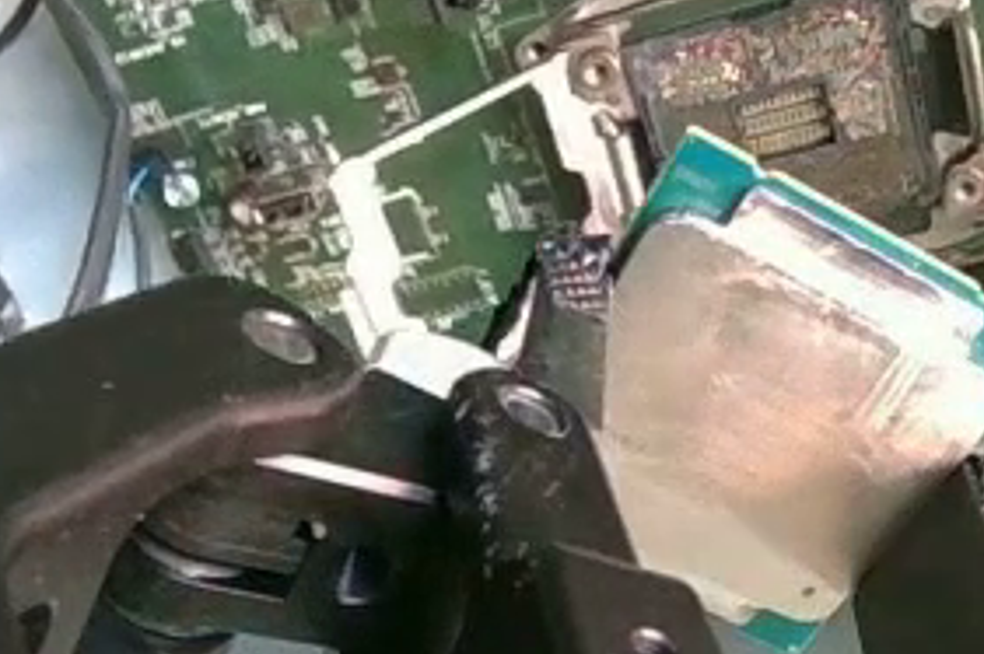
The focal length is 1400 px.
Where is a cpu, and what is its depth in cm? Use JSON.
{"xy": [800, 393], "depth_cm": 14.4}
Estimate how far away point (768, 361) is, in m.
0.142
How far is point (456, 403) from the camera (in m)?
0.113
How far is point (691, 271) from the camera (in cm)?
13.7
